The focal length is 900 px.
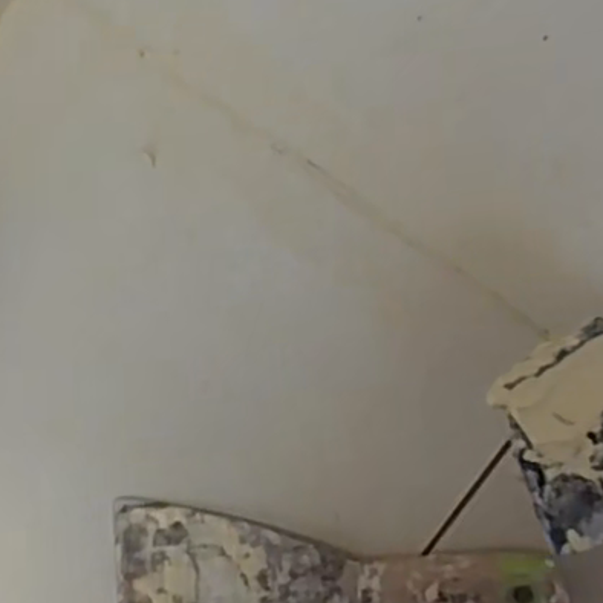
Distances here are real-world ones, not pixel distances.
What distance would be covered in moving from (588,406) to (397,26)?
184 mm

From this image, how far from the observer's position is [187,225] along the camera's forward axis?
1.380 ft

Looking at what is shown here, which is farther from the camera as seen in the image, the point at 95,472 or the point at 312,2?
the point at 95,472

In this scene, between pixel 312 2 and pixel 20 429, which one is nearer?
pixel 312 2

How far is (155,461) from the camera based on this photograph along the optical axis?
0.439 meters

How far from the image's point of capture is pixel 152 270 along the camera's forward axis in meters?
0.426

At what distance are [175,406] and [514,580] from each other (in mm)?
169

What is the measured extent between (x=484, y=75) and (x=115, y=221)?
18.4 centimetres

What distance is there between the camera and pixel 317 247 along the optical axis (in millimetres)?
418

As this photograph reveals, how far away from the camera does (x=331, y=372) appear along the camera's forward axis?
0.430 m

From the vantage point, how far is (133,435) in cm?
43.9

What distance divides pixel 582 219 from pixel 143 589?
0.267 meters

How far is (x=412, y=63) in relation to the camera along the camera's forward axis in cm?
39.9

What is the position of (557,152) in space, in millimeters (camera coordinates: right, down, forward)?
(114, -67, 400)

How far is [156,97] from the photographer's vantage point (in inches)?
16.21

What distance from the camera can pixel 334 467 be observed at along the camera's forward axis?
0.436 meters

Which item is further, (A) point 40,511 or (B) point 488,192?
(A) point 40,511

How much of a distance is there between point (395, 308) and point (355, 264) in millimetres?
27

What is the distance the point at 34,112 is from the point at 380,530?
253 mm

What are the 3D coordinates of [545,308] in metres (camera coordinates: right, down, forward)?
(0.108, 0.002, 0.409)

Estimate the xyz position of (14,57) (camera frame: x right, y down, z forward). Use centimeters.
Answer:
(-13.7, -11.6, 41.4)
